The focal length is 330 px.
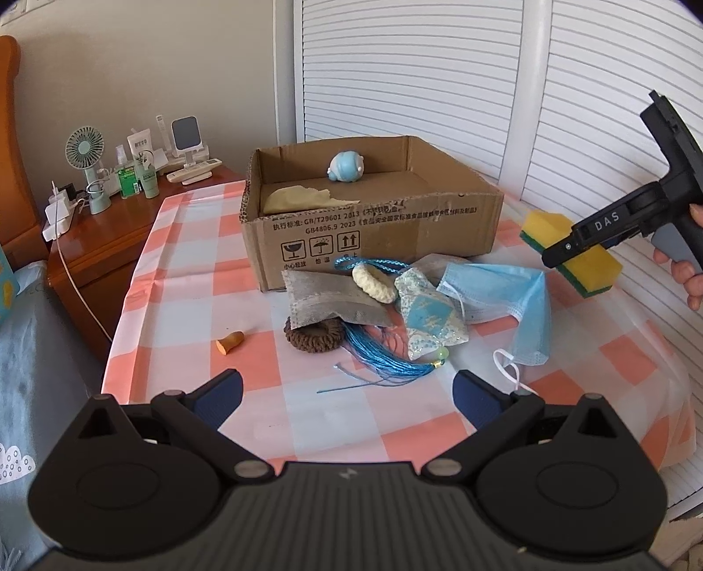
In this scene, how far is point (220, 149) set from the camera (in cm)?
90.4

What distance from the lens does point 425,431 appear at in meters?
0.194

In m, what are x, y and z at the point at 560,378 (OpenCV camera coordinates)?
(0.170, 0.069, 0.216)

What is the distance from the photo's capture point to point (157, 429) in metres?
0.075

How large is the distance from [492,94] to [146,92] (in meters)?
0.854

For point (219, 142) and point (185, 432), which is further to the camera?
point (219, 142)

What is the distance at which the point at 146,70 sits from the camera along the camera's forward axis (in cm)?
60.8

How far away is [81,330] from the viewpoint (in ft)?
1.648

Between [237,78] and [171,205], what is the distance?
62.3 centimetres

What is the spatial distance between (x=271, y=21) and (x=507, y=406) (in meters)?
1.126

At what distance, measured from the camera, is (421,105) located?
0.608 meters

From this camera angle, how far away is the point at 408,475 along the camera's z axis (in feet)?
0.178

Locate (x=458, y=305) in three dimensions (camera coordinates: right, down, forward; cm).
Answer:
(8.6, 1.0, 24.3)

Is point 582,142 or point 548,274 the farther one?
point 582,142

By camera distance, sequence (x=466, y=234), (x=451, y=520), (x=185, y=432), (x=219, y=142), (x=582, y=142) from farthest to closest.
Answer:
(x=219, y=142) > (x=582, y=142) > (x=466, y=234) > (x=185, y=432) > (x=451, y=520)

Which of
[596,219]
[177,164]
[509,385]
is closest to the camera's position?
[596,219]

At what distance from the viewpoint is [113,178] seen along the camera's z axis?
0.610 meters

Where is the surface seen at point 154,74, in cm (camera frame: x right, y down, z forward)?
(-52.8, -59.8, 63.0)

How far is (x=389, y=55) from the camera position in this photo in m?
0.593

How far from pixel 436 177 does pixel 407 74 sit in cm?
36.0

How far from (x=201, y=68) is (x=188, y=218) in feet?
2.135

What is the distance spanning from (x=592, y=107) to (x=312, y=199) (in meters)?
0.436

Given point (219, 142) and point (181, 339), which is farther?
point (219, 142)
